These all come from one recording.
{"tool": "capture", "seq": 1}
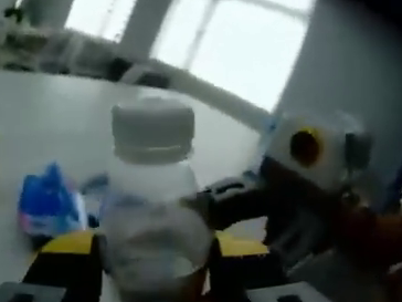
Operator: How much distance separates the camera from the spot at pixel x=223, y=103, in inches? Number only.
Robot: 101
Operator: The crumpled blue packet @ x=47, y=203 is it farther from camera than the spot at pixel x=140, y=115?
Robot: yes
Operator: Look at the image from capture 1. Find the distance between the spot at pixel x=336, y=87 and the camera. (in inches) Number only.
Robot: 80
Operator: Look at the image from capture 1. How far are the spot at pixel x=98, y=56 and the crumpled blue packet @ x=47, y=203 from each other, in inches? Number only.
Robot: 97
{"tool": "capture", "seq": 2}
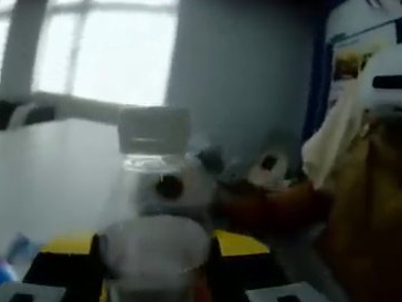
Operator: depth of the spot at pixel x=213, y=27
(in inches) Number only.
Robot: 90
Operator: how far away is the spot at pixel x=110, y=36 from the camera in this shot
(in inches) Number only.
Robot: 88
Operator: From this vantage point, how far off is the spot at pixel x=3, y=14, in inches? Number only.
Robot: 78
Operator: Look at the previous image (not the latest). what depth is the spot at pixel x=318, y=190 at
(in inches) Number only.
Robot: 6
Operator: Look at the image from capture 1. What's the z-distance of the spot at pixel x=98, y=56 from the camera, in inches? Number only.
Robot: 89
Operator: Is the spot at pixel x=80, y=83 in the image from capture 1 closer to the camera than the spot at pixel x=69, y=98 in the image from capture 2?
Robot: yes
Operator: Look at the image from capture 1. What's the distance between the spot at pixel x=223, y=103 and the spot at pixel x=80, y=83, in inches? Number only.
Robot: 69
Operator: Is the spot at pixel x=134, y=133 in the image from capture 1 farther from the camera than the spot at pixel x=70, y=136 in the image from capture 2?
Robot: no
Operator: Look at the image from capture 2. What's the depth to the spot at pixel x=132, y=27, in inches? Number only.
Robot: 88
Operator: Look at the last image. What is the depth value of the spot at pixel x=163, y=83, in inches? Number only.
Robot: 94
